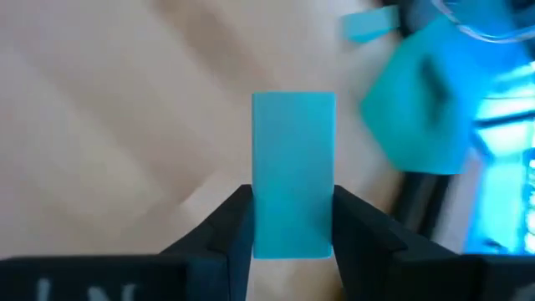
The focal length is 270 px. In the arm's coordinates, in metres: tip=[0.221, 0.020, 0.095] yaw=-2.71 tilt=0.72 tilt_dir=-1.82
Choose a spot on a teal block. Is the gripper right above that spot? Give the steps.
Teal block: pixel (292, 170)
Where the gripper would land: (290, 196)
Offset right in the picture ≈ -0.009 m
Offset up in the picture ≈ 0.009 m
Picture right, in the arm's axes = (cos(yaw), sin(yaw)) = (cos(-2.71), sin(-2.71)) = (-0.908, -0.418)
Picture up, in the arm's axes = (-sin(yaw), cos(yaw)) = (0.418, -0.908)
Move = offset right · picture right + offset up · picture up = -0.009 · (-0.908, -0.418) + 0.009 · (0.418, -0.908) = (0.012, -0.004) m
Target = tip + move = (0.221, 0.020) + (0.012, -0.004) = (0.233, 0.016) m
Length of the move = √(0.012² + (-0.004)²) = 0.013 m
Lined up (within 0.02 m)? 0.013 < 0.02, so yes
